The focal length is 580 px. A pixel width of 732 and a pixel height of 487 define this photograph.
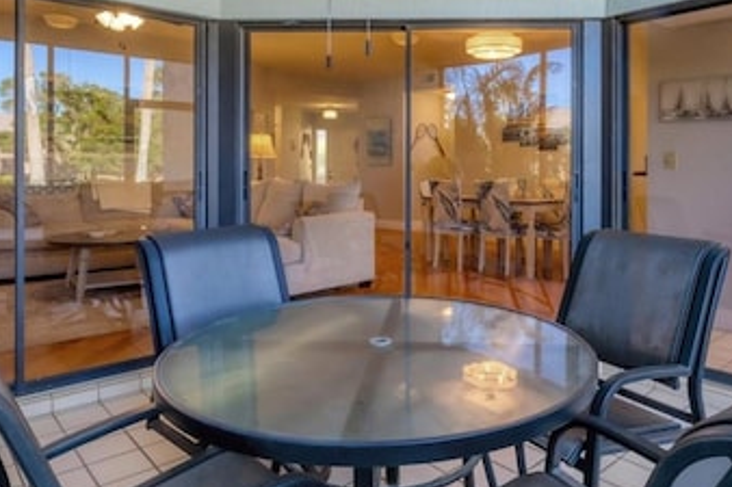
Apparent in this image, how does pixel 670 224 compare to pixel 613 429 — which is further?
pixel 670 224

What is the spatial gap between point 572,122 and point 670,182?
4.48 ft

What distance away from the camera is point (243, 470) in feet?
5.24

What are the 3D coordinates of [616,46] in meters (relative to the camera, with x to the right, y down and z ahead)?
(1.48, -1.17, 3.21)

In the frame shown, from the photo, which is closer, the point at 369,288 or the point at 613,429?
the point at 613,429

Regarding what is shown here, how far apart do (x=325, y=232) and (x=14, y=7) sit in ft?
8.97

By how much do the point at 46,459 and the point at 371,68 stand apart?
5711 mm

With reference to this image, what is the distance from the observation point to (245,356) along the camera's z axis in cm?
168

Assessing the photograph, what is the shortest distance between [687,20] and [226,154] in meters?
3.04

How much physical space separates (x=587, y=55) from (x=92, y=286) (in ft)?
13.7

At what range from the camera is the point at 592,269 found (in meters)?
2.11

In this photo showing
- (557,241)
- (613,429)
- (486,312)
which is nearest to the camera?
(613,429)

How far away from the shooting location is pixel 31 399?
10.1 feet

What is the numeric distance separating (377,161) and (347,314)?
17.5 ft

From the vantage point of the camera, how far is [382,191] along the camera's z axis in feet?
23.2

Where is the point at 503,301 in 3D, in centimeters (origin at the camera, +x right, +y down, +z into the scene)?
(115, 46, 479)

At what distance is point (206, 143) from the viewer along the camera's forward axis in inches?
141

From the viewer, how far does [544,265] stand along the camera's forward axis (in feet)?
17.6

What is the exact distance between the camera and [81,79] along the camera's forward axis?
458cm

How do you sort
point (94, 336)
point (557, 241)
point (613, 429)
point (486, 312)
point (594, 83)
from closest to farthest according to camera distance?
point (613, 429) → point (486, 312) → point (594, 83) → point (94, 336) → point (557, 241)

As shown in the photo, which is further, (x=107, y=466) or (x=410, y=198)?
(x=410, y=198)

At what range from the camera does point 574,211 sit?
3.42m

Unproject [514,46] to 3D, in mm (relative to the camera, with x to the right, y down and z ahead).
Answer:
(1076, -1427, 3991)
